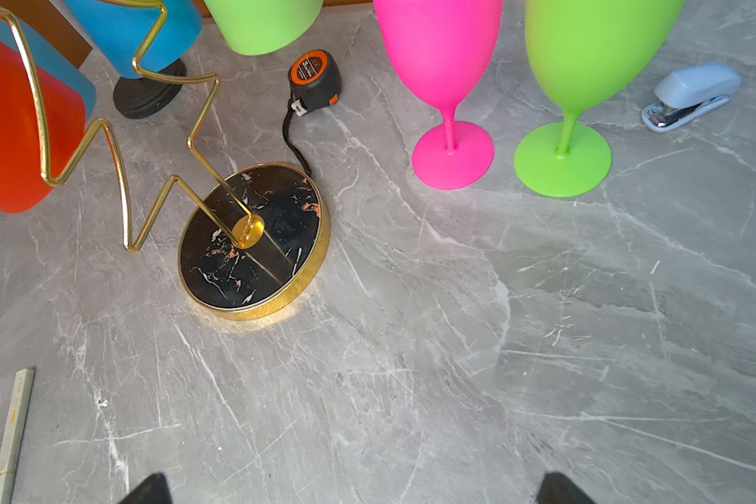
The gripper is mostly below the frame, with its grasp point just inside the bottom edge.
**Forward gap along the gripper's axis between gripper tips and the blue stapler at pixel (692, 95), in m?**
The blue stapler at pixel (692, 95) is 0.258 m ahead.

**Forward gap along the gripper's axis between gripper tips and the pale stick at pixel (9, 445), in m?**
The pale stick at pixel (9, 445) is 0.199 m ahead.

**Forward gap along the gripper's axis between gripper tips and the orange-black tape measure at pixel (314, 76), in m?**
The orange-black tape measure at pixel (314, 76) is 0.403 m ahead.

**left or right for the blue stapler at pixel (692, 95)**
Hmm, right.

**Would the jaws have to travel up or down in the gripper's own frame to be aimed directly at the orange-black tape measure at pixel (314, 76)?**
For pointing at the orange-black tape measure at pixel (314, 76), the required vertical shift in the tool frame is up.

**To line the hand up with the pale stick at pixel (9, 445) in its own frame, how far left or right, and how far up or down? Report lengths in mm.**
To line the gripper up with the pale stick at pixel (9, 445) in its own frame, it should move 331 mm left and 216 mm down.

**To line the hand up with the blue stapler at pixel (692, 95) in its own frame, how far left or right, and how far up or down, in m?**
To center the blue stapler at pixel (692, 95) on the tool axis, the gripper moves 0.249 m right and 0.066 m up.

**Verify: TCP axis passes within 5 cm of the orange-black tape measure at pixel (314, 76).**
no

